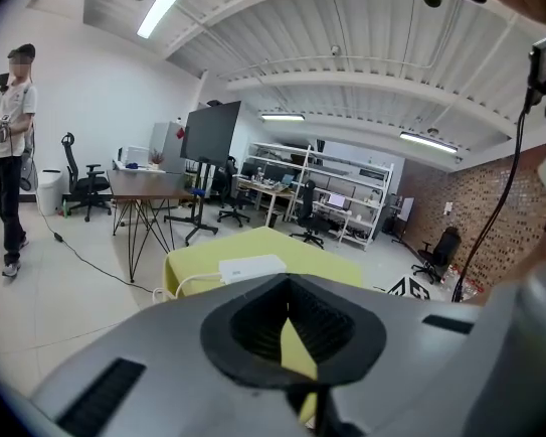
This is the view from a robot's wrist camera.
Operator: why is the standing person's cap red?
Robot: it's not red, it's black
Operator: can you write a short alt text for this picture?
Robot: a wide-angle view from a gripper of a bright workspace with desks, office chairs and white shelves.
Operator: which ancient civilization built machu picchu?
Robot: the inca
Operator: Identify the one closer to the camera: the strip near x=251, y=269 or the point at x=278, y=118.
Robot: The strip near x=251, y=269
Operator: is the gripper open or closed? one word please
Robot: closed
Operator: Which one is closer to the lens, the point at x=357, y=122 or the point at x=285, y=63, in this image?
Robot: The point at x=285, y=63
